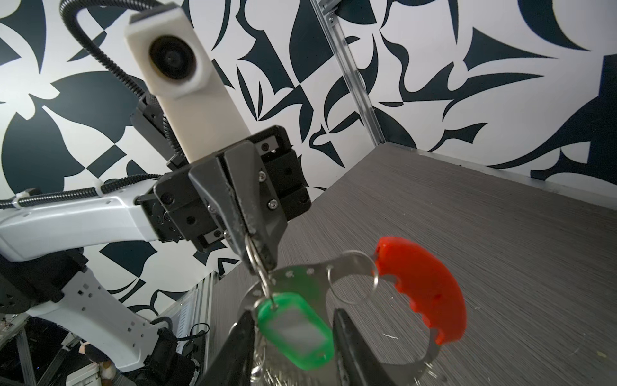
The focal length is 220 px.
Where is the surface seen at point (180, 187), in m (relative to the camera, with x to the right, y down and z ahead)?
(-0.076, -0.005, 0.141)

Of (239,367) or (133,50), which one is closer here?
(239,367)

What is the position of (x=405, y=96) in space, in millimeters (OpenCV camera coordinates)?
(269, -228, 536)

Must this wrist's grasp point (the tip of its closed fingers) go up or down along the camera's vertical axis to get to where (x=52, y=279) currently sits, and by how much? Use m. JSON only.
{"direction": "down", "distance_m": 0.060}

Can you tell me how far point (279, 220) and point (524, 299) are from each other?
0.345 metres

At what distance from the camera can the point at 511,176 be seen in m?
0.408

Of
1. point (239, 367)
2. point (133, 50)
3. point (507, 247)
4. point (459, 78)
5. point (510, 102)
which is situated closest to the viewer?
point (239, 367)

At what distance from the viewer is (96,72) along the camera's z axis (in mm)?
488

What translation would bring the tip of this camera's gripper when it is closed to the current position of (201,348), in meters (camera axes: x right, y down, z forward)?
(-0.232, 0.296, 0.429)

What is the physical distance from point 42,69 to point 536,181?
0.993 metres

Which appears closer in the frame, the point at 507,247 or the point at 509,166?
the point at 507,247

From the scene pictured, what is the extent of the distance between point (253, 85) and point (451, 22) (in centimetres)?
44.6

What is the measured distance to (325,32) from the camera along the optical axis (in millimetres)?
597

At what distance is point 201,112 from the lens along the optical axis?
134 mm

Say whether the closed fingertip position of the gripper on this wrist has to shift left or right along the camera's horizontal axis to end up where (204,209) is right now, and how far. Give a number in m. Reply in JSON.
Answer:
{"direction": "left", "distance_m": 0.067}

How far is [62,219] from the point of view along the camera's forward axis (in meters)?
0.257

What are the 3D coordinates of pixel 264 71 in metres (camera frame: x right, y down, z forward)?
(-0.089, -0.314, 0.590)

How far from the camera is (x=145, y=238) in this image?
0.265 metres

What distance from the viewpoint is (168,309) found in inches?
29.40

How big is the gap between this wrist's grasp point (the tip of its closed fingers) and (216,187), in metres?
0.075

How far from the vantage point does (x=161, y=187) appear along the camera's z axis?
0.451 feet

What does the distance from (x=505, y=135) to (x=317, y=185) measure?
48.4cm

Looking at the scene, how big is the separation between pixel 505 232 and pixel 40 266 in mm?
673

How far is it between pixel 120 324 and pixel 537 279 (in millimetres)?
648

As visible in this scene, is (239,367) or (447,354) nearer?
(239,367)

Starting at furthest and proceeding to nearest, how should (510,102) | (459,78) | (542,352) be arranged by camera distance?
(459,78), (510,102), (542,352)

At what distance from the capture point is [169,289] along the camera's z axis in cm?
72.8
